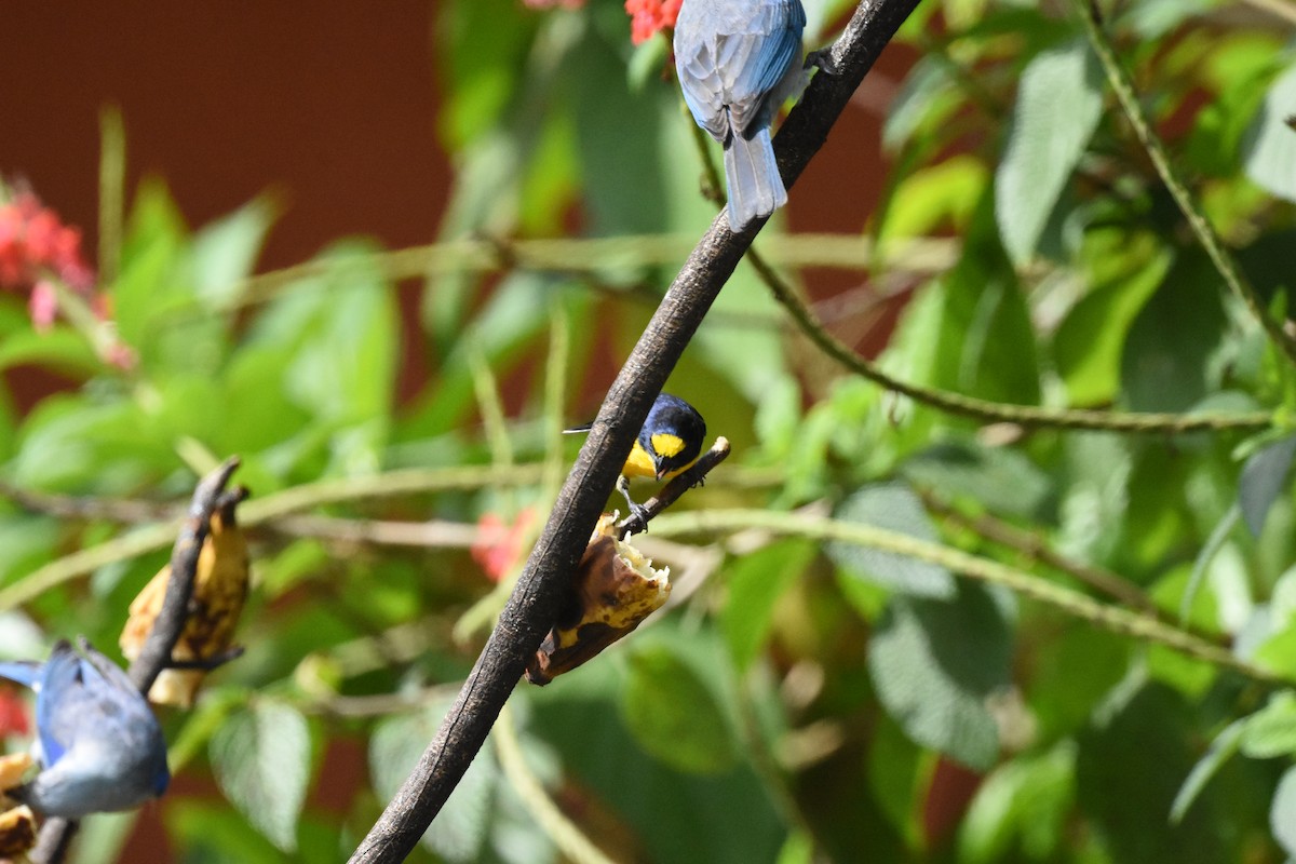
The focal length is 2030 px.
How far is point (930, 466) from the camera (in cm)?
121.9
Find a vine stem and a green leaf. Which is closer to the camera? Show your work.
Vine stem: at (997, 407), depth ~ 85.7 cm
Green leaf: at (1045, 140), depth ~ 110.4 cm
Comparison: 85.7 < 110.4
Closer to the camera: vine stem
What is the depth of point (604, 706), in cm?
146.0
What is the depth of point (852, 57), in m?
0.703
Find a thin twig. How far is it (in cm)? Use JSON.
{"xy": [974, 571], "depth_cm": 99.5}
